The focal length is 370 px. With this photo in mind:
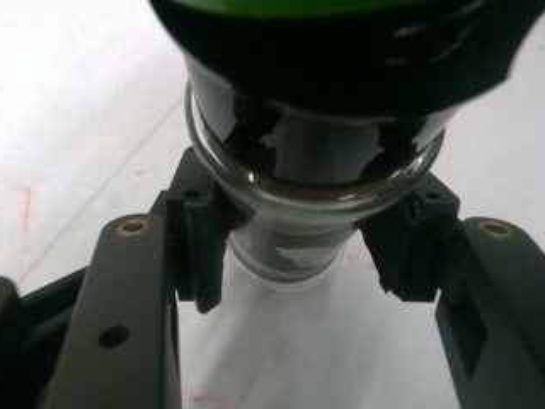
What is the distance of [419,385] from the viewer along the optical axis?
0.438ft

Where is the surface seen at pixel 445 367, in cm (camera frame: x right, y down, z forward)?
(6.4, 6.0, 13.6)

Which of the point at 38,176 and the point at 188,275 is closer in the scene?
the point at 188,275

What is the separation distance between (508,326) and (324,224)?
2.9cm

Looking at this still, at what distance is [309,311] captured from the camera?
14.0 cm

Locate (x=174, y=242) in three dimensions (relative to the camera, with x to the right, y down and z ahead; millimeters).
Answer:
(-19, 8, 73)

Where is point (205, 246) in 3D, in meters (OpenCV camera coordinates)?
(-0.013, 0.008, 0.070)

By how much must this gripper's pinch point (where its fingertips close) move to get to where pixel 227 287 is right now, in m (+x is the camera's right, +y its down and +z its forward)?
(-0.021, 0.036, 0.033)

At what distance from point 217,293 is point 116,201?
0.092 meters

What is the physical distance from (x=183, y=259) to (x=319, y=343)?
8.2 centimetres

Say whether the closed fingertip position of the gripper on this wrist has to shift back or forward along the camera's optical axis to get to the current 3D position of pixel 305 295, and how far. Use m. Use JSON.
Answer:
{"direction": "forward", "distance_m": 0.034}

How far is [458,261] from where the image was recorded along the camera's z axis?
68 mm

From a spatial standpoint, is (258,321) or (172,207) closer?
(172,207)

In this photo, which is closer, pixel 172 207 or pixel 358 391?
pixel 172 207

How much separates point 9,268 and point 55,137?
0.189 feet

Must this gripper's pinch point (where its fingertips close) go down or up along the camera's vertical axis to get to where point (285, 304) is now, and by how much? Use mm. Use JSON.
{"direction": "down", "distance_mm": 42}

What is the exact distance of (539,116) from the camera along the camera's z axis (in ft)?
0.600

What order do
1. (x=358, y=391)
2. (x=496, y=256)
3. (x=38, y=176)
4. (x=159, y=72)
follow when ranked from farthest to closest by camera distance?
(x=159, y=72), (x=38, y=176), (x=358, y=391), (x=496, y=256)

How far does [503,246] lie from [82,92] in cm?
17.4

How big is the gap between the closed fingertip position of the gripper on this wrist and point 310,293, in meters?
0.053

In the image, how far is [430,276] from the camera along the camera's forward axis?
77mm

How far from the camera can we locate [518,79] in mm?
190

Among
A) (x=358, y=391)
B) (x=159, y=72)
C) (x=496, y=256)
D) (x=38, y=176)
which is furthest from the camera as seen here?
(x=159, y=72)

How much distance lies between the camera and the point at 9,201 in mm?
147

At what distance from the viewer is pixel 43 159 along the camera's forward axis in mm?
155

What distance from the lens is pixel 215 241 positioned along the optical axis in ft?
0.236
